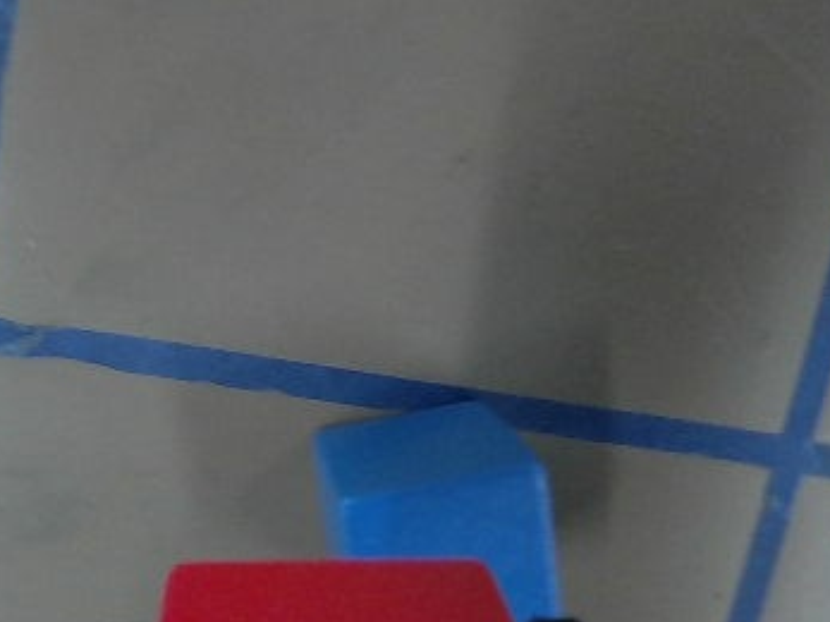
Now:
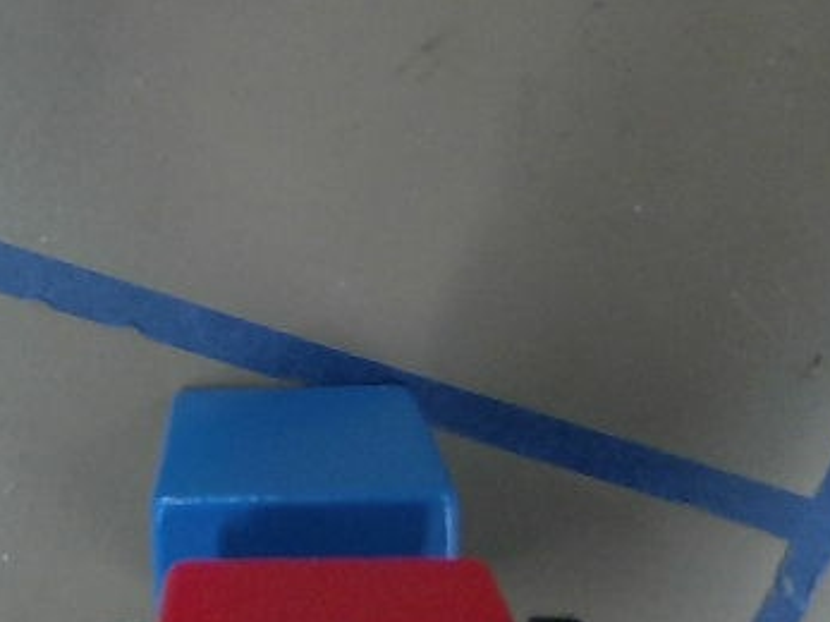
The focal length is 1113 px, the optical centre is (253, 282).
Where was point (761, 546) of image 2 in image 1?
[750, 476]
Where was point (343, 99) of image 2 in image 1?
[406, 204]
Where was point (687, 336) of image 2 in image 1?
[671, 332]
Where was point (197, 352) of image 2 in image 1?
[326, 401]
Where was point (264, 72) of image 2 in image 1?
[349, 194]
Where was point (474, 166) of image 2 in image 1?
[504, 236]
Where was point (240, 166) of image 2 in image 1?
[340, 262]
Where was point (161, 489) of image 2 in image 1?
[342, 494]
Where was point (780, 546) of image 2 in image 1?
[764, 474]
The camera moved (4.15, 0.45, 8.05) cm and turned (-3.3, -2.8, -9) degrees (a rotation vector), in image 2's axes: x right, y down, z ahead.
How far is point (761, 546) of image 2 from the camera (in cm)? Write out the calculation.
Same point in image 1: (750, 476)
Lens distortion: small
Without the rotation = (750, 476) rotated by (3.3, 2.8, 9) degrees = (779, 495)
Disparity in y = 495 − 546 = -51 px
Pixels from centre = 495 − 282 = 213 px
Depth = (focal length × move down − pixels from centre × move ahead) ÷ disparity = (1113 × 0.45 − 213 × 8.05) ÷ (-51) = (500.85 − 1714.65) ÷ (-51) = -1213.8 ÷ (-51) = 23.8 cm
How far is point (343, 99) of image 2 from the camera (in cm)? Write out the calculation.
Same point in image 1: (406, 204)
Lens distortion: small
Without the rotation = (406, 204) rotated by (3.3, 2.8, 9) degrees = (478, 168)
Disparity in x = 478 − 343 = 135 px
Pixels from centre = 478 − 253 = 225 px
Depth = (focal length × move right − pixels from centre × move ahead) ÷ disparity = (1113 × 4.15 − 225 × 8.05) ÷ 135 = (4618.95 − 1811.25) ÷ 135 = 2807.7 ÷ 135 = 20.8 cm
